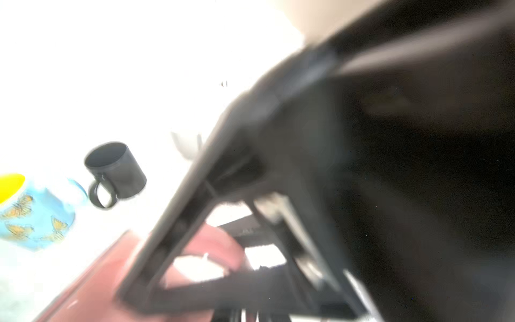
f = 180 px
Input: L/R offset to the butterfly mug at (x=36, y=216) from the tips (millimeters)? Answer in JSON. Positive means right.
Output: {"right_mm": -356}
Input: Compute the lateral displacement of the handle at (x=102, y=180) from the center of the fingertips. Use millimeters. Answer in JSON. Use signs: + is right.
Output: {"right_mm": -280}
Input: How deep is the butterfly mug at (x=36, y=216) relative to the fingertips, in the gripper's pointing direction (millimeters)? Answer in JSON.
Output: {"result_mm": 181}
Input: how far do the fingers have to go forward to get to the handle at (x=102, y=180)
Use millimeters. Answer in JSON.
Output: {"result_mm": 247}
